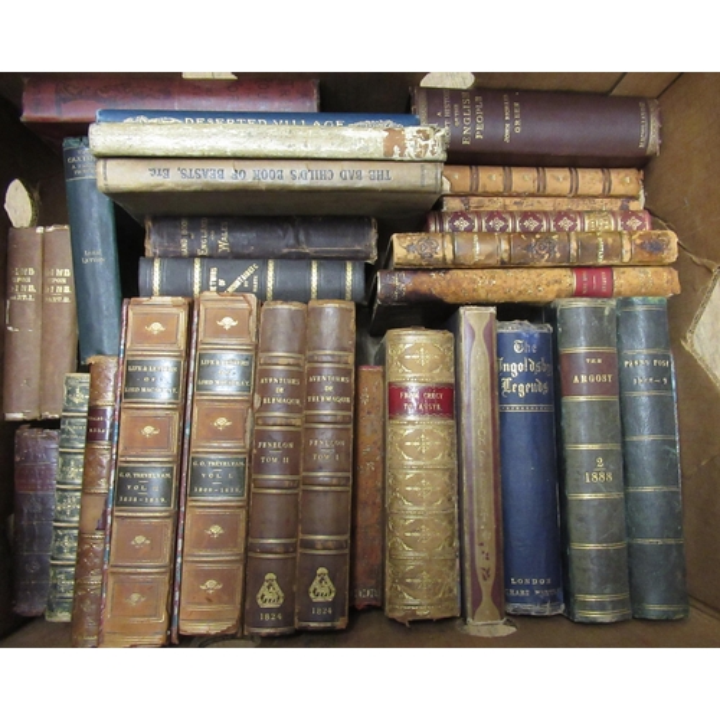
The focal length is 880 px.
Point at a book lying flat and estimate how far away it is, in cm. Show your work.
Pixel: (270, 140)
Opposite edges: (88, 134), (445, 143)
Span in pixels = sqrt((445 - 88)^2 + (143 - 134)^2) = 357 px
True span ≈ 22.5 cm
Depth = focal length * true span / span in pixels = 880 * 22.5 / 357 = 55.5 cm
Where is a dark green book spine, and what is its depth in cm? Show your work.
Pixel: (592, 462)
Opposite edges: (583, 298), (598, 621)
Span in pixels = sqrt((598 - 583)^2 + (621 - 298)^2) = 323 px
True span ≈ 21.1 cm
Depth = focal length * true span / span in pixels = 880 * 21.1 / 323 = 57.5 cm
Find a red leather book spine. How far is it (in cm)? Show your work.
Pixel: (327, 467)
Opposite edges: (321, 628), (330, 300)
Span in pixels = sqrt((330 - 321)^2 + (628 - 300)^2) = 328 px
True span ≈ 21.2 cm
Depth = focal length * true span / span in pixels = 880 * 21.2 / 328 = 56.9 cm
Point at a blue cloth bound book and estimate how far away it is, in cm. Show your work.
Pixel: (259, 117)
Opposite edges: (95, 114), (418, 120)
Span in pixels = sqrt((418 - 95)^2 + (120 - 114)^2) = 323 px
True span ≈ 21.0 cm
Depth = focal length * true span / span in pixels = 880 * 21.0 / 323 = 57.2 cm
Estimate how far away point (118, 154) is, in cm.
54.8
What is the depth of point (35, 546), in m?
0.594
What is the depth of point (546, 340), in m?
0.594
